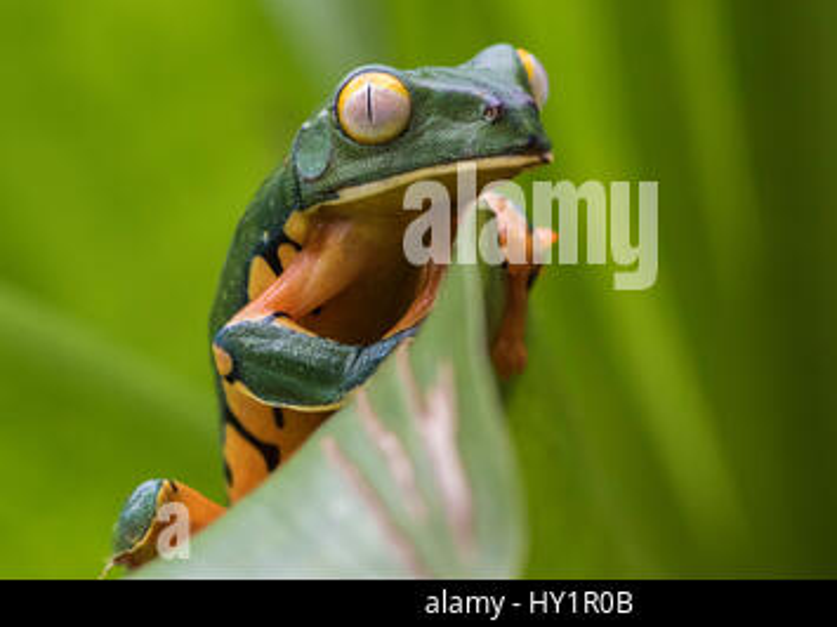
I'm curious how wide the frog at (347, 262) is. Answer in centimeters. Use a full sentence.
The real-world width of the frog at (347, 262) is close to 2.9 centimetres.
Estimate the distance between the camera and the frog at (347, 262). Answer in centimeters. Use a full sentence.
The camera is separated from the frog at (347, 262) by 19.8 centimetres.
